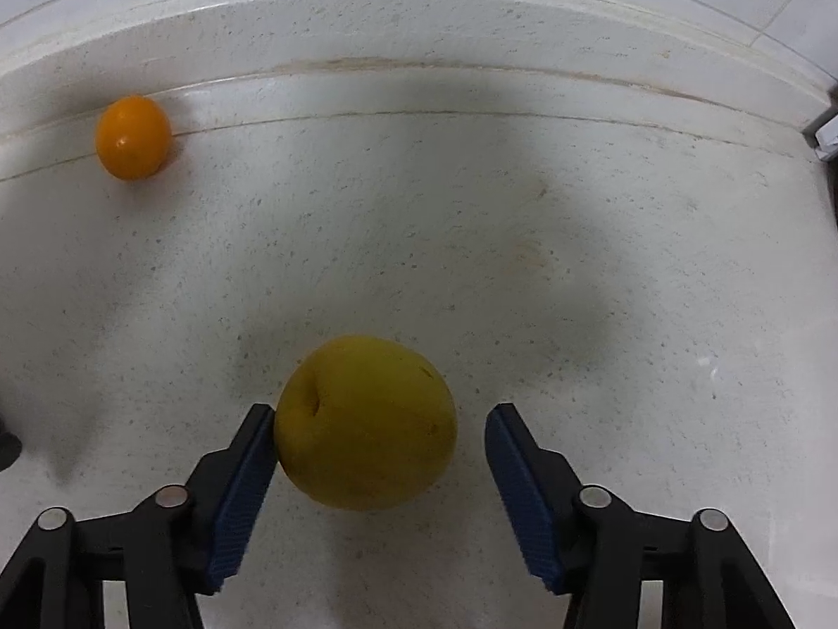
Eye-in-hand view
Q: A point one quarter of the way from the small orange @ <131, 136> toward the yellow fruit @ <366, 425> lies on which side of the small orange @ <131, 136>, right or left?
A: right
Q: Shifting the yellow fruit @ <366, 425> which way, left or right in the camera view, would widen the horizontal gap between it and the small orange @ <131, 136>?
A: right
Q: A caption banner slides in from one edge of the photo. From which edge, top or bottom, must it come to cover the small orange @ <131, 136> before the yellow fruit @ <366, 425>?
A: top
